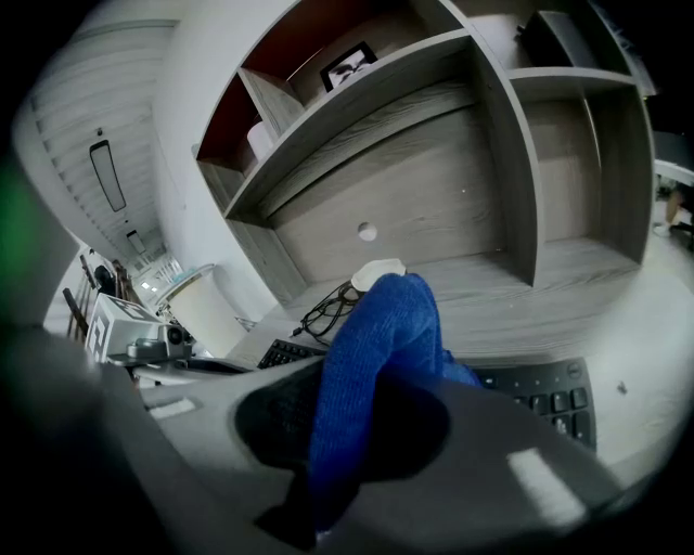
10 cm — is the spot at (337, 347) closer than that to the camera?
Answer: Yes
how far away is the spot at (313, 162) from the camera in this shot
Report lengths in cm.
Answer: Approx. 32 cm
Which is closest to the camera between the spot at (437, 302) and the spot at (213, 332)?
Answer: The spot at (437, 302)
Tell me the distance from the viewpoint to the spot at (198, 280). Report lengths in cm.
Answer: Approx. 81 cm
